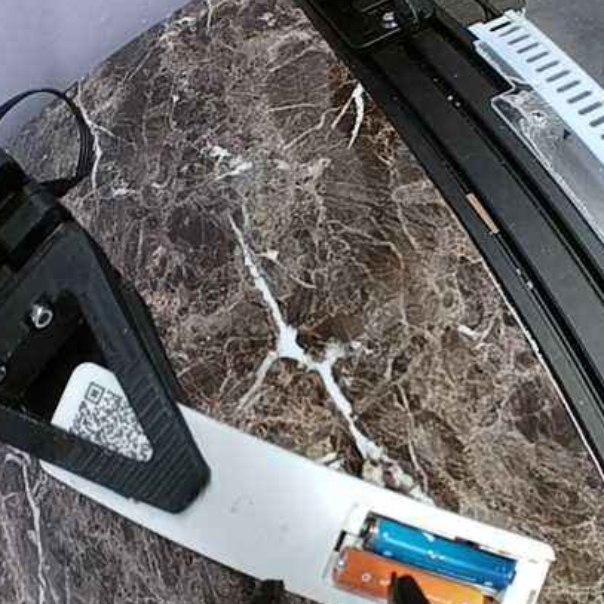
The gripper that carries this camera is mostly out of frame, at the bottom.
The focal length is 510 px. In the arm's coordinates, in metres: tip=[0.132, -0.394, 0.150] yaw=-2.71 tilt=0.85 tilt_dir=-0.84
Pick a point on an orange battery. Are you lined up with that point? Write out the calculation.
Orange battery: pixel (365, 572)
Where the gripper would land if lowered straight down: (375, 581)
Error right in the picture ≈ -0.003 m
Error up in the picture ≈ 0.003 m
Picture right, in the arm's axes = (cos(yaw), sin(yaw)) = (cos(-2.71), sin(-2.71)) = (-0.908, -0.418)
Picture up, in the arm's axes = (-sin(yaw), cos(yaw)) = (0.418, -0.908)
Move = error right × picture right + error up × picture up = -0.003 × (-0.908, -0.418) + 0.003 × (0.418, -0.908) = (0.004, -0.001) m
New position = tip + move = (0.132, -0.394) + (0.004, -0.001) = (0.136, -0.395) m
Length of the move = √(0.004² + (-0.001)²) = 0.004 m
Lined up (within 0.02 m)? 0.004 < 0.02, so yes
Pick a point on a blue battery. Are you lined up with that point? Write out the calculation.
Blue battery: pixel (392, 540)
Where the gripper would land if lowered straight down: (375, 581)
Error right in the picture ≈ 0.004 m
Error up in the picture ≈ 0.010 m
Picture right, in the arm's axes = (cos(yaw), sin(yaw)) = (cos(-2.71), sin(-2.71)) = (-0.908, -0.418)
Picture up, in the arm's axes = (-sin(yaw), cos(yaw)) = (0.418, -0.908)
Move = error right × picture right + error up × picture up = 0.004 × (-0.908, -0.418) + 0.010 × (0.418, -0.908) = (0.001, -0.011) m
New position = tip + move = (0.132, -0.394) + (0.001, -0.011) = (0.133, -0.405) m
Length of the move = √(0.001² + (-0.011)²) = 0.011 m
Lined up (within 0.02 m)? 0.011 < 0.02, so yes
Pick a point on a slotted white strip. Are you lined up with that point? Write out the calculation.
Slotted white strip: pixel (511, 43)
Where the gripper would land if lowered straight down: (375, 581)
Error right in the picture ≈ 0.087 m
Error up in the picture ≈ 0.297 m
Picture right, in the arm's axes = (cos(yaw), sin(yaw)) = (cos(-2.71), sin(-2.71)) = (-0.908, -0.418)
Picture up, in the arm's axes = (-sin(yaw), cos(yaw)) = (0.418, -0.908)
Move = error right × picture right + error up × picture up = 0.087 × (-0.908, -0.418) + 0.297 × (0.418, -0.908) = (0.045, -0.306) m
New position = tip + move = (0.132, -0.394) + (0.045, -0.306) = (0.177, -0.700) m
Length of the move = √(0.045² + (-0.306)²) = 0.309 m
Lined up (within 0.02 m)? 0.309 ≥ 0.02, so no
